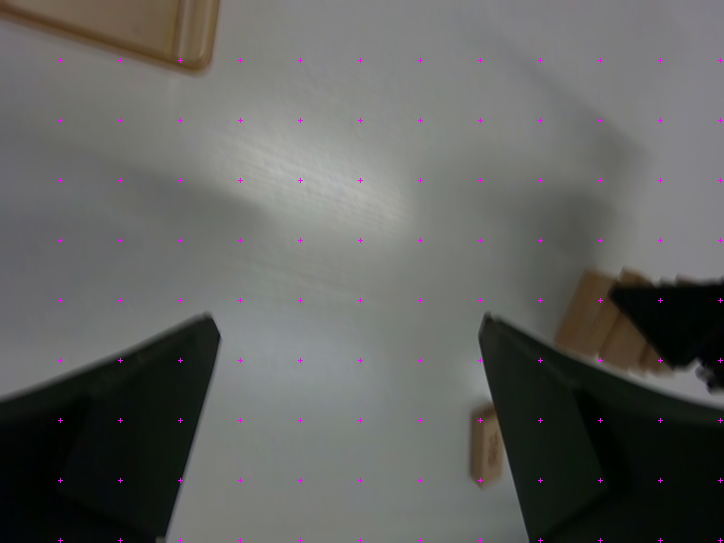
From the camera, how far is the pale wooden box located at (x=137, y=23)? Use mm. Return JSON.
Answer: {"value_mm": 192}
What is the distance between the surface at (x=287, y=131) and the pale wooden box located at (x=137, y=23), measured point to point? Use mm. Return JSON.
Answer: {"value_mm": 80}
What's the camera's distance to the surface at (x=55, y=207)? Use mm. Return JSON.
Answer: {"value_mm": 198}
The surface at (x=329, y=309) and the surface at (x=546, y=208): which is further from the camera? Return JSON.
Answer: {"value": "surface at (x=546, y=208)"}
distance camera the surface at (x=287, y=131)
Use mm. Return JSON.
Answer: {"value_mm": 235}
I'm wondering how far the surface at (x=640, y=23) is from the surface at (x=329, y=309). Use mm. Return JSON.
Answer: {"value_mm": 316}
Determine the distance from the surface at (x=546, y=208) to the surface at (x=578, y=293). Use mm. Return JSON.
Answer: {"value_mm": 95}
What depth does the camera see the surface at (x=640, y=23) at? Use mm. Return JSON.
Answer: {"value_mm": 331}
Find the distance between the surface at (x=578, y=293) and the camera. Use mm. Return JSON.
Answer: {"value_mm": 389}
